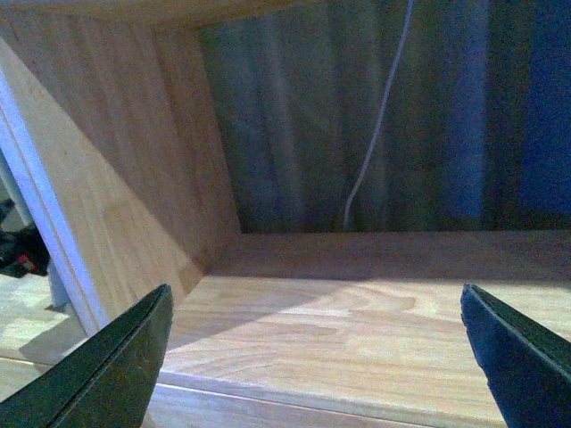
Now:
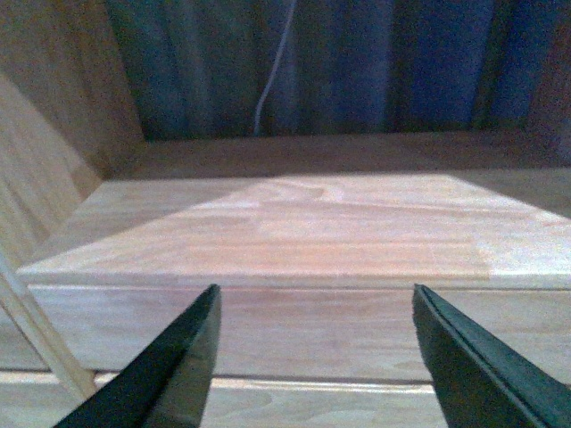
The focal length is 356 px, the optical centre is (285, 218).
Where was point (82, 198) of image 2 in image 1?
[185, 293]
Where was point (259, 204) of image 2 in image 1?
[347, 313]
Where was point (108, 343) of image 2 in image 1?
out of view
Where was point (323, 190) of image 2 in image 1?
[415, 300]
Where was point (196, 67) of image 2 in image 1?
[291, 165]
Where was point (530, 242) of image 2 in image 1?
out of view
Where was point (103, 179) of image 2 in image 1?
[203, 274]
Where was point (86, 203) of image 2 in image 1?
[189, 299]
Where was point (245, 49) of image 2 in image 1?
[336, 148]
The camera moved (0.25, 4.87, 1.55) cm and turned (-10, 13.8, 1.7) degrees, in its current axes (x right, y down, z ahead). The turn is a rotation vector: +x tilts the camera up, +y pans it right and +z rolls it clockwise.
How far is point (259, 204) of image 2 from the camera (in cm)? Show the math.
In image 1: (347, 313)
Lens distortion: small
Without the rotation = (347, 313) rotated by (10, -13.8, -1.7) degrees = (262, 247)
Disparity in y = 247 - 204 = 43 px
Pixels from centre = 247 - 218 = 29 px
Depth = (focal length * move down - pixels from centre * move ahead) / disparity = (356 * 4.87 - 29 * 1.55) / 43 = (1733.72 - 44.95) / 43 = 1688.77 / 43 = 39.3 cm
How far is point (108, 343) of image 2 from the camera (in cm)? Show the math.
In image 1: out of view, so can't triangulate
Depth ≈ 36.7 cm
